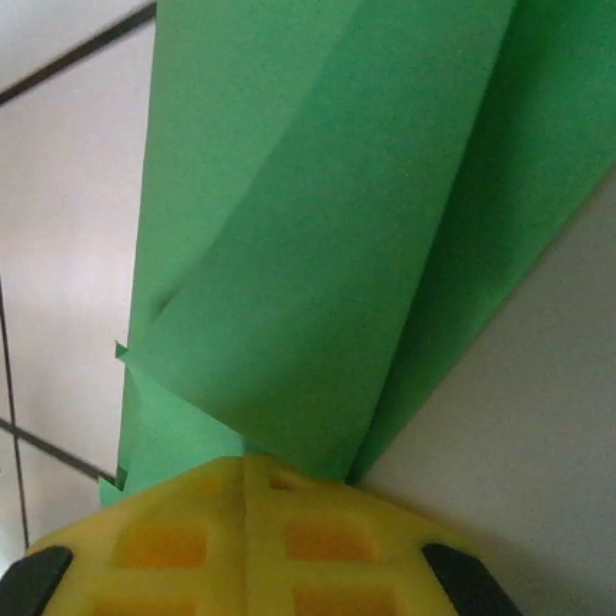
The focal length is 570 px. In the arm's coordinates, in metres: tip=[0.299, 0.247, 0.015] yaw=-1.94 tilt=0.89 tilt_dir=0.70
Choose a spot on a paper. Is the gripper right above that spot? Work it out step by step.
Paper: at (346, 216)
Spot straight below the gripper: (265, 477)
Error right in the image ≈ 0.019 m
Error up in the image ≈ 0.044 m
Image right, in the arm's axes = (cos(yaw), sin(yaw)) = (cos(-1.94), sin(-1.94)) = (-0.361, -0.933)
Image up, in the arm's axes = (-sin(yaw), cos(yaw)) = (0.933, -0.361)
Move = error right × image right + error up × image up = 0.019 × (-0.361, -0.933) + 0.044 × (0.933, -0.361) = (0.034, -0.034) m
Target = tip + move = (0.299, 0.247) + (0.034, -0.034) = (0.333, 0.213) m
Distance to move = √(0.034² + (-0.034)²) = 0.048 m
Lined up (within 0.02 m)? 0.048 ≥ 0.02, so no
